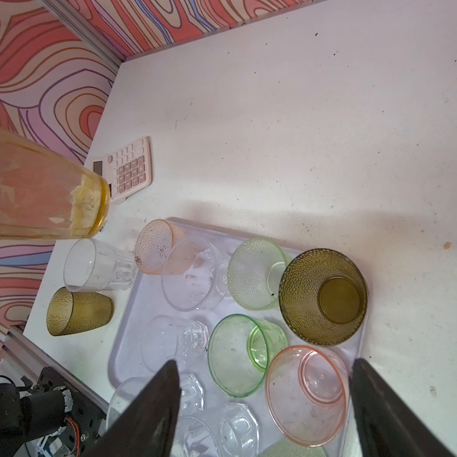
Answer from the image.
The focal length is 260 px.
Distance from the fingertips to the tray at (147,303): 40.3 centimetres.
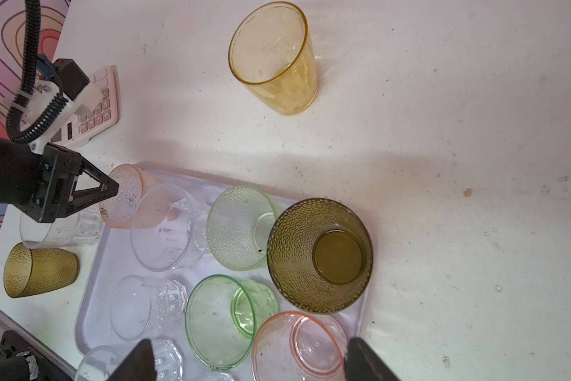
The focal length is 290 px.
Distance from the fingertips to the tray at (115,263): 39.5 centimetres.
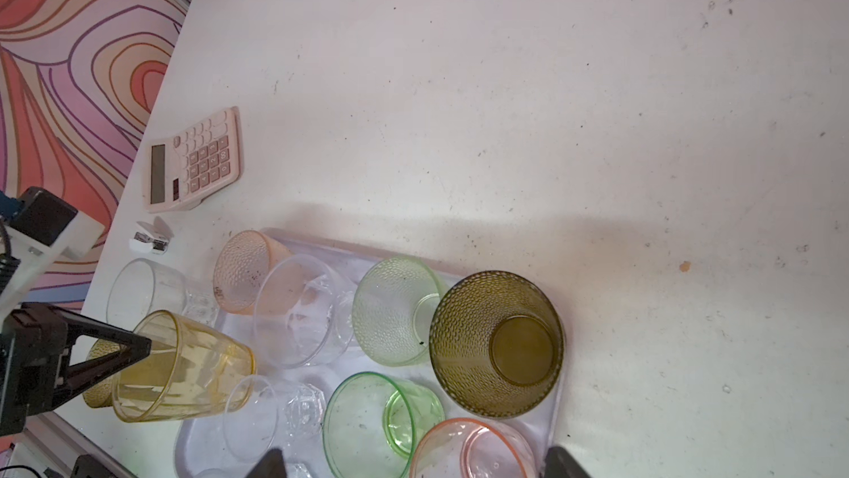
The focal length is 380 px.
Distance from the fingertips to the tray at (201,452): 43.0 centimetres.
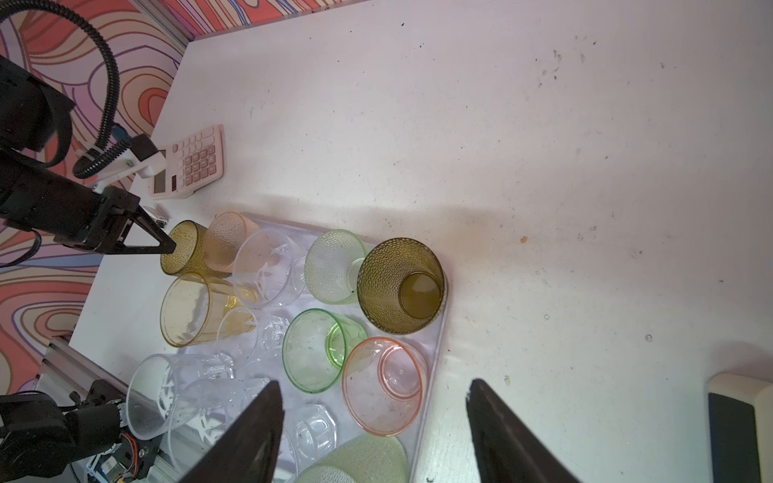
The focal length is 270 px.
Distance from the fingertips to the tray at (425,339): 22.2 centimetres.
